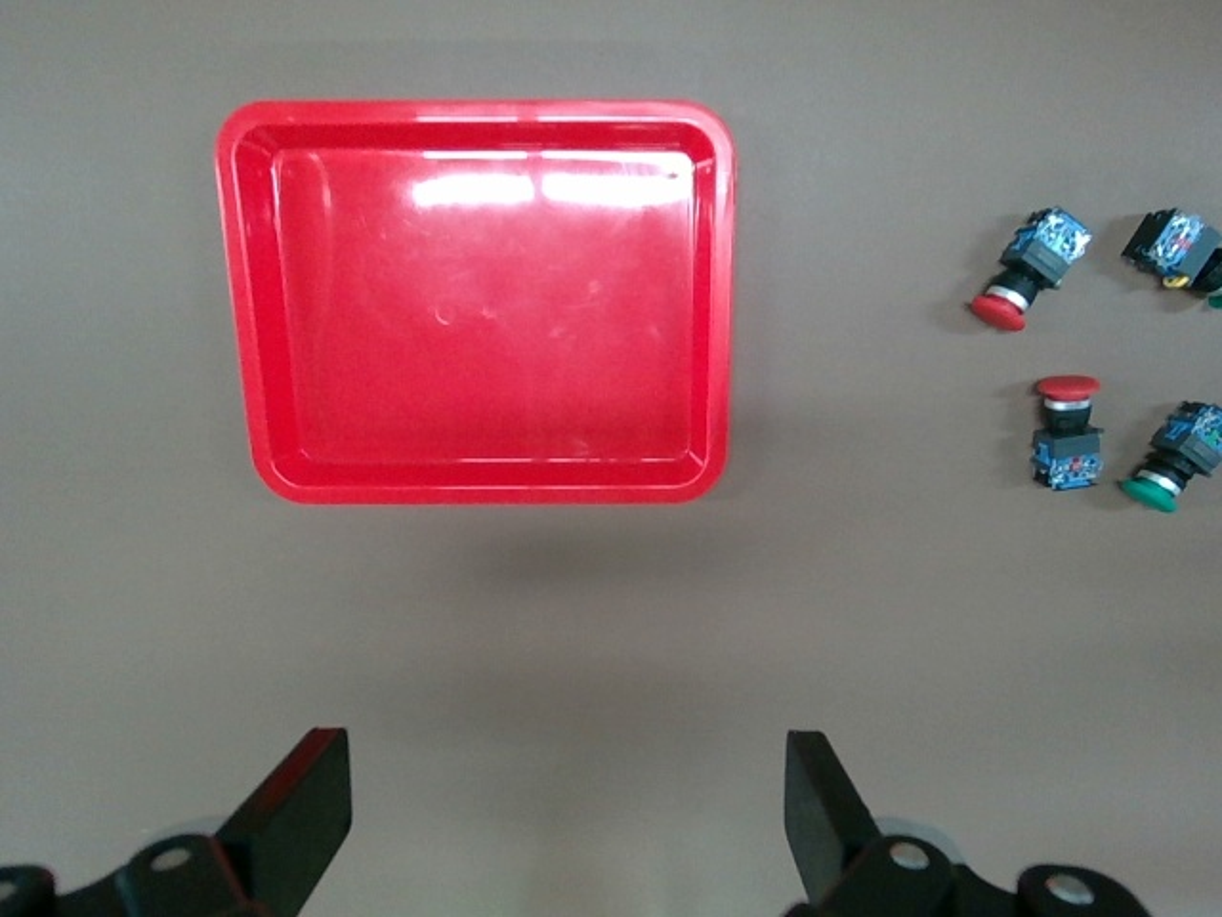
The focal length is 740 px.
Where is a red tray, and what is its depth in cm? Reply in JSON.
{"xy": [482, 287], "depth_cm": 51.6}
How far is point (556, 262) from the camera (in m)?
0.512
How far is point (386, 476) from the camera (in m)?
0.534
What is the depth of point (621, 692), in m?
0.596
